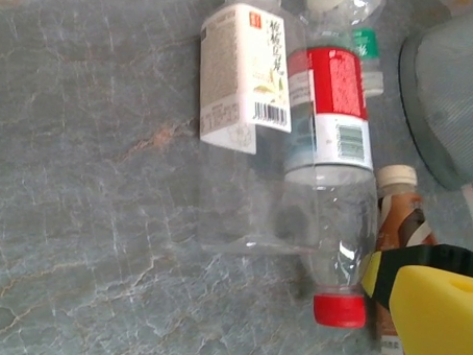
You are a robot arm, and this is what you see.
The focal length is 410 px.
### Which way, left or right, should the robot turn its wrist to bring the red-labelled bottle located at (331, 116) to the middle of the picture?
right

### A guess about which side of the white-labelled bottle located at (244, 78) the red-labelled bottle located at (331, 116) is on turned out correct. Which side was guessed, left or right?
right

